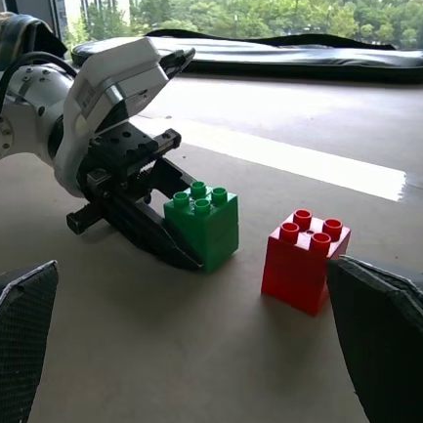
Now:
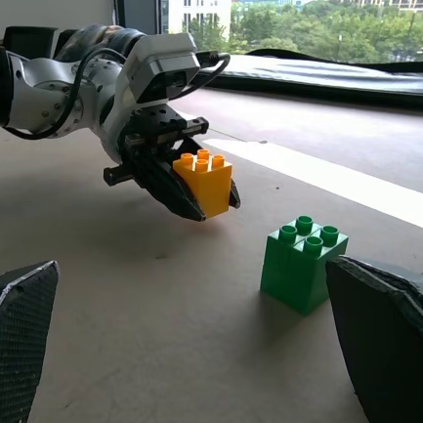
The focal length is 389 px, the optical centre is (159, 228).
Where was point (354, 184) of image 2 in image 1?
[247, 146]
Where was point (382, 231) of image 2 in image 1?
[271, 184]
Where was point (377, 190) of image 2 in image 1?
[267, 149]
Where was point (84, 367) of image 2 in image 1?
hidden
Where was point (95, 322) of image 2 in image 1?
hidden
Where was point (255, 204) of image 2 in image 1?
hidden
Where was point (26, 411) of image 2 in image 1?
on the gripper
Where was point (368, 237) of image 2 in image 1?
[260, 191]
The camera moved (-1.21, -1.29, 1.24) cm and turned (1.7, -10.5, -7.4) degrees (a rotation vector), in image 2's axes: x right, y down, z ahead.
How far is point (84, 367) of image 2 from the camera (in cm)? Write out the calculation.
In image 1: hidden, so can't triangulate
Estimated depth ≈ 18.6 cm
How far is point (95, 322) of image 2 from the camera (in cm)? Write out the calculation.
In image 1: hidden, so can't triangulate
Estimated depth ≈ 21.1 cm
